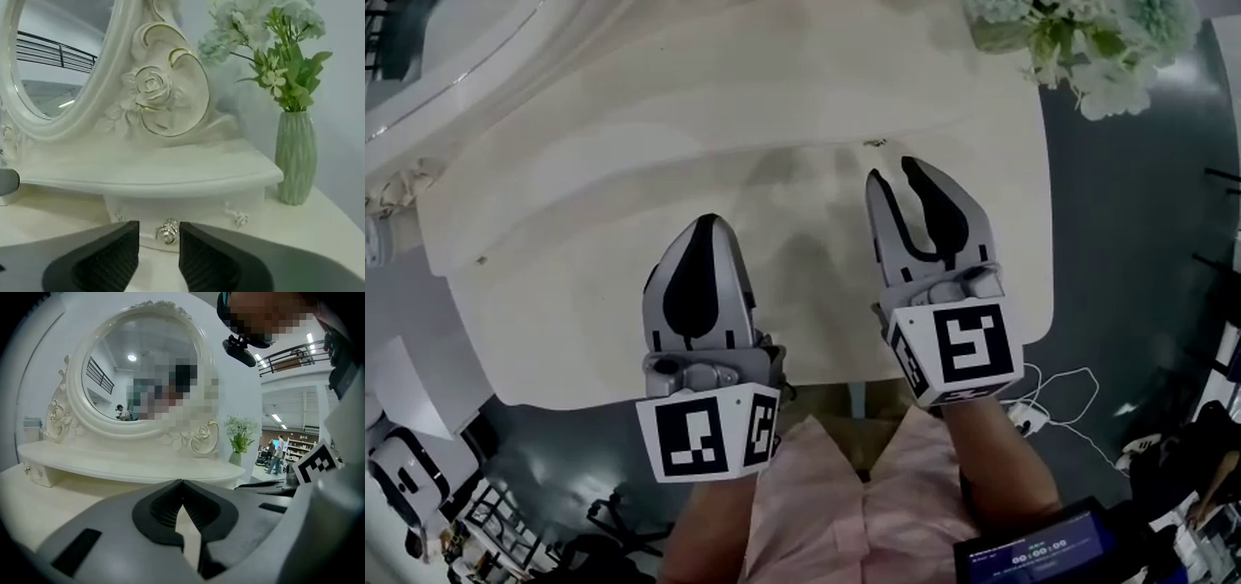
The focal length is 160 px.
**What is the distance between the raised white shelf at (163,170) and the little white drawer at (137,209), measured point to point, in millimeters? Answer in a sentence.**
From the raised white shelf at (163,170) to the little white drawer at (137,209) it is 49 millimetres.

**Camera distance of the little white drawer at (137,209), in millimeters? Answer in a sentence.**
The distance from the camera to the little white drawer at (137,209) is 149 millimetres.

**How far from the camera would you say the raised white shelf at (163,170) is, in millimeters? Answer in a sentence.**
The picture puts the raised white shelf at (163,170) at a depth of 148 millimetres.

**Is the point at (180,9) nearer to the camera than the point at (165,256), or the other way round? Answer in a sentence.**
Checking the point at (165,256) against the point at (180,9), the one with less depth is the point at (165,256).

**Let me know the depth of the point at (228,149). In millimeters, please. Answer in a sentence.**
The camera sees the point at (228,149) at a depth of 196 millimetres.

**distance camera the point at (265,113)
In millimeters, please. Use a full sentence.**
The camera's distance to the point at (265,113) comes out to 270 millimetres.

**Please report the distance between the lens and the point at (58,31). In millimeters, please. Answer in a sentence.**
The estimated depth of the point at (58,31) from the camera is 2739 millimetres.

**If I'm looking through this camera, how far away is the point at (31,134), in millimeters? Answer in a sentence.**
In this image, the depth of the point at (31,134) is roughly 286 millimetres.

